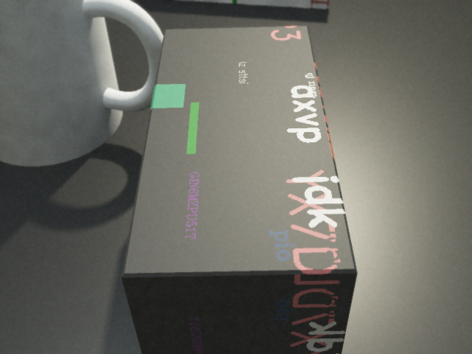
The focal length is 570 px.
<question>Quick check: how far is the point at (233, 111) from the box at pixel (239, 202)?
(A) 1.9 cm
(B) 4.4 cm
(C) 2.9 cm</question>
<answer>B</answer>
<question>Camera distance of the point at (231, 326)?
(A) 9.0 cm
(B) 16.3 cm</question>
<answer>B</answer>
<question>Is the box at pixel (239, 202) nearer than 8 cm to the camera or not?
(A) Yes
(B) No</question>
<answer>B</answer>
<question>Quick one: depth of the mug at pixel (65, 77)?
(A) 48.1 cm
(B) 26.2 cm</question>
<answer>B</answer>
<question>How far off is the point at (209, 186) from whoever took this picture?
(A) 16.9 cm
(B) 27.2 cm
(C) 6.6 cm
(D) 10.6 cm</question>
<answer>A</answer>
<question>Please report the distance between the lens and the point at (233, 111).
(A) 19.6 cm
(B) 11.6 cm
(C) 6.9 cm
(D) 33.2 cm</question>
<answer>A</answer>
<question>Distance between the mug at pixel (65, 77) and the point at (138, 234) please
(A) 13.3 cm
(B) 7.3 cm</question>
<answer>A</answer>
